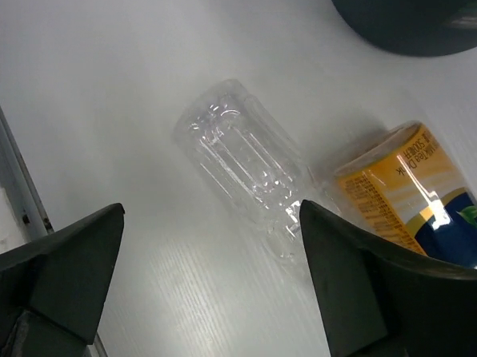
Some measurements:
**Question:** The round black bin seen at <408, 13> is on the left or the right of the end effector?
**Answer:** Right.

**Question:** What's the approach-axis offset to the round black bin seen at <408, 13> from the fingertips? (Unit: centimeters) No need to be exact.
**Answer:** 11 cm.

